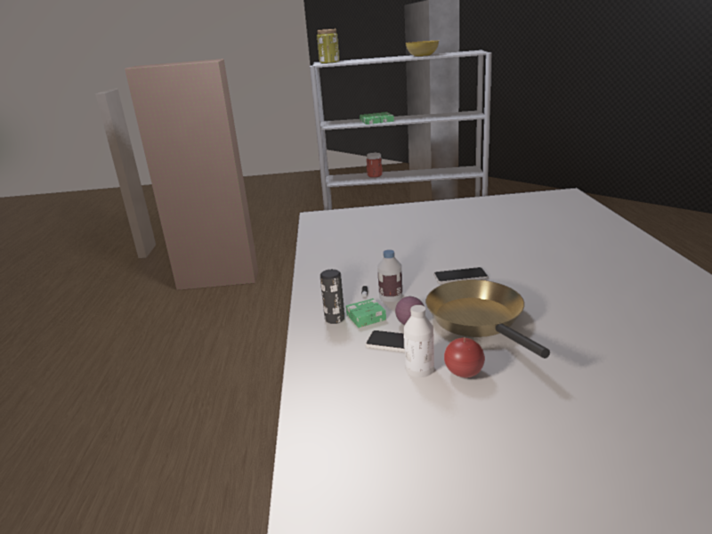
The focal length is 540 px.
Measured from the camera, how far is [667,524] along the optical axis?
2.564ft

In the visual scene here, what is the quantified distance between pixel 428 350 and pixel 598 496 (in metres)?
0.406

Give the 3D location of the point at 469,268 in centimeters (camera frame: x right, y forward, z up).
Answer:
(33.5, 159.0, -0.4)

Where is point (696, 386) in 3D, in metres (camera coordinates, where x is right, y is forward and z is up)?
(0.665, 1.051, -0.234)

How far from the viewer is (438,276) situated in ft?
5.107

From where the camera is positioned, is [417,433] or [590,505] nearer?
[590,505]

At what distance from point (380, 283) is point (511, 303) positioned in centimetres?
34.2

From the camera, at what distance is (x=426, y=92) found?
2.745 m

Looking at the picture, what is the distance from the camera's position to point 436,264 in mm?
1649

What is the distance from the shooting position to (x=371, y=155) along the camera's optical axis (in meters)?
2.432

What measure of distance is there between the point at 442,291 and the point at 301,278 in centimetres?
44.9

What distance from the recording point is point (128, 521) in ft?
5.715

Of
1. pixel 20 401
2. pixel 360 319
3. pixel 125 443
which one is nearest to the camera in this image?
pixel 360 319

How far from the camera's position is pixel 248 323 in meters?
2.859

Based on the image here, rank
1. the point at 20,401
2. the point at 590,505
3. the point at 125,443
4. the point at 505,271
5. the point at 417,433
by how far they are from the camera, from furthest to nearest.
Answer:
1. the point at 20,401
2. the point at 125,443
3. the point at 505,271
4. the point at 417,433
5. the point at 590,505

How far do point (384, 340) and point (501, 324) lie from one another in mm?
272

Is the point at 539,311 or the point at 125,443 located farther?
the point at 125,443

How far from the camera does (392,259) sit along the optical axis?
142.5 centimetres

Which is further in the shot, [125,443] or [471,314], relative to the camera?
[125,443]

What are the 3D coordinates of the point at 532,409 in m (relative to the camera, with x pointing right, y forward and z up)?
(0.337, 1.025, -0.272)

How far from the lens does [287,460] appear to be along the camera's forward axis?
95.1 centimetres

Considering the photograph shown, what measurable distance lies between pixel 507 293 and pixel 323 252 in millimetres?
662

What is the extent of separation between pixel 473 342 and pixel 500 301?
31.5 centimetres
